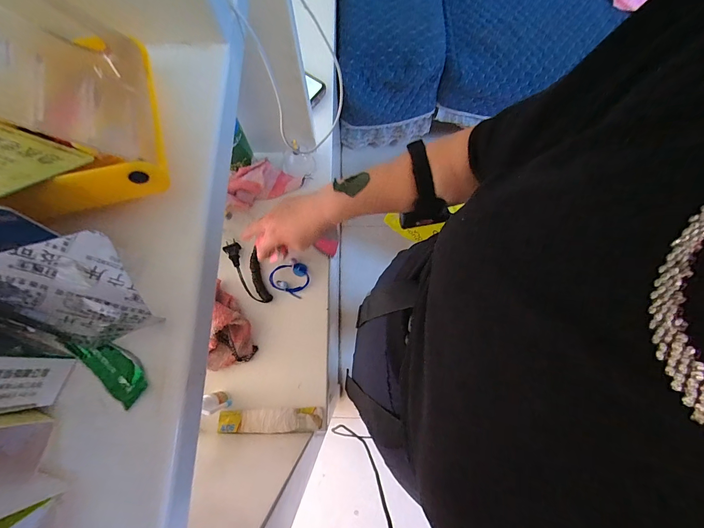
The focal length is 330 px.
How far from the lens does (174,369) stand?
0.463 feet

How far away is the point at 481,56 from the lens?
1.230 metres

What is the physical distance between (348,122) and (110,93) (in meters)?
1.383

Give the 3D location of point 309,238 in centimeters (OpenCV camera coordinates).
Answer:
(-5.7, -3.4, 44.2)

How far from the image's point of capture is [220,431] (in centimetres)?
48.0

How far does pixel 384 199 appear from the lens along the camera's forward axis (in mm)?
412

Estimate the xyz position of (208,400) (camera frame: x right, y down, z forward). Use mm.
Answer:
(-196, 187, 447)

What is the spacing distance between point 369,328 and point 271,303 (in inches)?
8.37

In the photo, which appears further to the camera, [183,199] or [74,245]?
[183,199]

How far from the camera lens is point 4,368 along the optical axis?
113mm

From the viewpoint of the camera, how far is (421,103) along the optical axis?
52.26 inches

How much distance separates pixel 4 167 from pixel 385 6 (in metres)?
1.422

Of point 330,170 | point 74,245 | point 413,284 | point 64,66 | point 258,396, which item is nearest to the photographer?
point 74,245

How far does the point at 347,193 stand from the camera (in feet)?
1.363

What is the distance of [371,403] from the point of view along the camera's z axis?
0.358 metres

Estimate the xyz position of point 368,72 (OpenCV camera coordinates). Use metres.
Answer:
(0.058, -0.683, 1.165)

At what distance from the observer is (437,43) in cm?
116.5

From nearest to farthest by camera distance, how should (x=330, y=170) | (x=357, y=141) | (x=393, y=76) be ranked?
(x=330, y=170) → (x=393, y=76) → (x=357, y=141)

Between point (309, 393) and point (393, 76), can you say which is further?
point (393, 76)

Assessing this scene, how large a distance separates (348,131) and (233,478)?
1362 mm

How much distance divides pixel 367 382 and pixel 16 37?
0.363m

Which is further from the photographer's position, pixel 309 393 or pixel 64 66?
pixel 309 393

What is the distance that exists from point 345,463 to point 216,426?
916 millimetres
